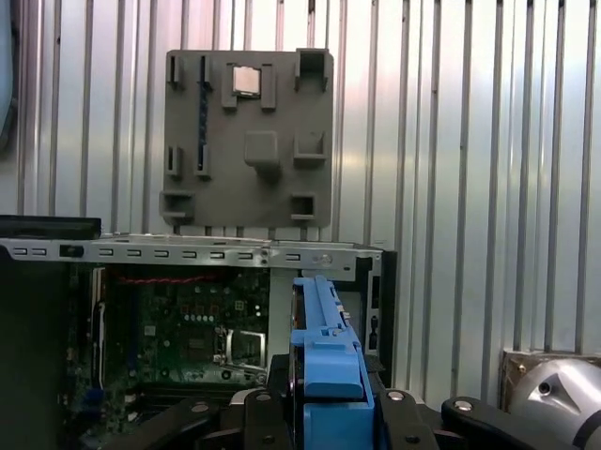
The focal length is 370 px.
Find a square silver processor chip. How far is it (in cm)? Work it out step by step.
Location: (247, 77)
Endpoints: (246, 67), (246, 96)
Size in the image = 96 - 67 = 29 px
Real size ≈ 3.5 cm
Depth = focal length * real size / size in the image = 370 * 3.5 / 29 = 44.7 cm
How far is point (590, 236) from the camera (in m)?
0.472
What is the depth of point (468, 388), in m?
0.473
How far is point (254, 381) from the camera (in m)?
0.450
